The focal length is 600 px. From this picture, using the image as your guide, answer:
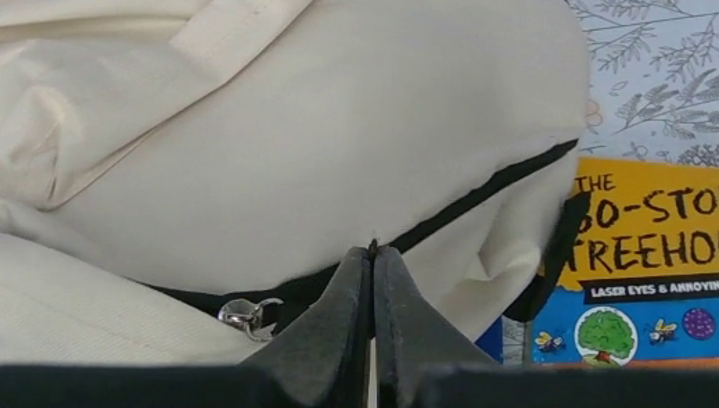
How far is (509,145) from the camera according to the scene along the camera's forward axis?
0.868ft

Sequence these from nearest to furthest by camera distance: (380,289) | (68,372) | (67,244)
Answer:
1. (68,372)
2. (380,289)
3. (67,244)

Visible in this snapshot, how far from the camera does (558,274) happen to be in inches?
10.21

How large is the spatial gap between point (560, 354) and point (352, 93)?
0.156 metres

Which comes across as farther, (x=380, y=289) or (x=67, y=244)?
(x=67, y=244)

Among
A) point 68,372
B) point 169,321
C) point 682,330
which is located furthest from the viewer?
point 682,330

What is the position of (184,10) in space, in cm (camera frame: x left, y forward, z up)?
(8.6, 29.6, 9.6)

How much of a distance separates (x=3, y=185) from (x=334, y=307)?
21.4 centimetres

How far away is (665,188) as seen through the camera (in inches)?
11.34

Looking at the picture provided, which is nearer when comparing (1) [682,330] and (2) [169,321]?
(2) [169,321]

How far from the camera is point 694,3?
336 millimetres

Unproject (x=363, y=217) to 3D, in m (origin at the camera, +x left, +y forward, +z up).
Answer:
(-0.002, 0.265, -0.006)

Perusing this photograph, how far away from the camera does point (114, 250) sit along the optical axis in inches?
10.21

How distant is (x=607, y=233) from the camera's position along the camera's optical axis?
28.7cm

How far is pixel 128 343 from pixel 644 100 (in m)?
0.285

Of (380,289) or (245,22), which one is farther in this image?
(245,22)

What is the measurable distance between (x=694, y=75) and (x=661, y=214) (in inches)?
3.75

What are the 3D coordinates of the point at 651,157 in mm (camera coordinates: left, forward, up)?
(-157, 316, 25)

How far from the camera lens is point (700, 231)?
28.0 cm

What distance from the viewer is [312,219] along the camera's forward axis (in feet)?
0.873

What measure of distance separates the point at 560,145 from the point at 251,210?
0.455 ft

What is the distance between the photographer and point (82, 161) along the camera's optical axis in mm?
263

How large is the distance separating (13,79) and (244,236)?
128 mm
